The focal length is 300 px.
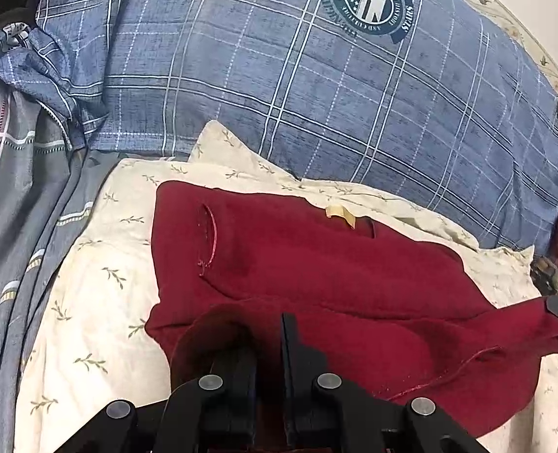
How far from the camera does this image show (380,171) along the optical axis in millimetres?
476

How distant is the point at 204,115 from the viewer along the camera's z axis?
40.6 centimetres

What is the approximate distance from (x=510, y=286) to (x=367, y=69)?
43.4 centimetres

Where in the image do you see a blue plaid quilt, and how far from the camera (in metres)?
(264,58), 0.391 metres

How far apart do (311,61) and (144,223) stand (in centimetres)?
32.0

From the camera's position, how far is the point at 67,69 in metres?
0.32

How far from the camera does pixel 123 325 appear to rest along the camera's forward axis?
0.673 feet

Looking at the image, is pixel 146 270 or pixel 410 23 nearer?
pixel 146 270

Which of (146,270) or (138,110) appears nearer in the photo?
(146,270)

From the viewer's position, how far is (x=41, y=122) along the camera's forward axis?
0.29 metres

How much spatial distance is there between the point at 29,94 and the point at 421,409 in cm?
46.7

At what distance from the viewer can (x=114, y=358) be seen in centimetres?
18.3

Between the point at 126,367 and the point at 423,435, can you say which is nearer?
the point at 423,435

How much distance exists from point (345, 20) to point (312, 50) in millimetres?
80

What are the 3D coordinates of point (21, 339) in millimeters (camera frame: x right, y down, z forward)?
(-202, 85, 163)

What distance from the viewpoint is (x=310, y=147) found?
0.45 metres

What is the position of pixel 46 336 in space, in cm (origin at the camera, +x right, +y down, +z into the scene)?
(-18.3, 8.4, 17.8)

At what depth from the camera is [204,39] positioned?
0.36 meters
